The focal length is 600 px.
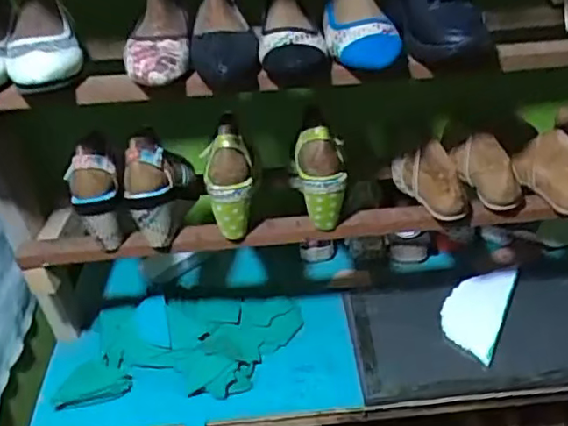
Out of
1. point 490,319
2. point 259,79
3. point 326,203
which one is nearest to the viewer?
point 259,79

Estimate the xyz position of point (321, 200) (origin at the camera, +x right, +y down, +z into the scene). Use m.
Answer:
(0.051, -0.017, 0.822)

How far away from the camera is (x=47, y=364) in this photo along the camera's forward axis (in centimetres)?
110.4

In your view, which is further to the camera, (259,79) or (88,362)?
(88,362)

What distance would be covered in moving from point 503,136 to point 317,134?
1.627 feet

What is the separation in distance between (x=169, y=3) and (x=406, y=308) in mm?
649

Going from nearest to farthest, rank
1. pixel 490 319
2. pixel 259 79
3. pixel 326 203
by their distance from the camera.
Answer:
pixel 259 79, pixel 326 203, pixel 490 319

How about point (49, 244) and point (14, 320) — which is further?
point (14, 320)

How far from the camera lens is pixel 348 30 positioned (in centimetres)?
72.0

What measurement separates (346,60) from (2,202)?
1.812 ft

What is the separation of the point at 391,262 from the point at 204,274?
37.4 centimetres

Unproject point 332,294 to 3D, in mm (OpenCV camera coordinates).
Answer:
(93, 154, 1142)

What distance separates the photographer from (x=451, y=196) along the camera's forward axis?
820mm

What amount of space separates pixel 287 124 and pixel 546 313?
1.791ft

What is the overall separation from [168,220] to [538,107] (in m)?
0.698

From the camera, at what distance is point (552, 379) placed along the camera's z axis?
93.7cm

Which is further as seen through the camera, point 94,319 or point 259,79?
point 94,319

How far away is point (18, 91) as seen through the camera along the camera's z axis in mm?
708

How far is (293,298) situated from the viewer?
44.52 inches

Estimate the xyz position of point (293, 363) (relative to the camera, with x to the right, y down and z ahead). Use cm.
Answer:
(1.6, 25.2, 101.0)

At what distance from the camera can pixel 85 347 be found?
104.8 centimetres

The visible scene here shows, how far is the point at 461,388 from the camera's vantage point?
3.075ft

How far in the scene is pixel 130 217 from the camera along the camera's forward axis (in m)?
0.825
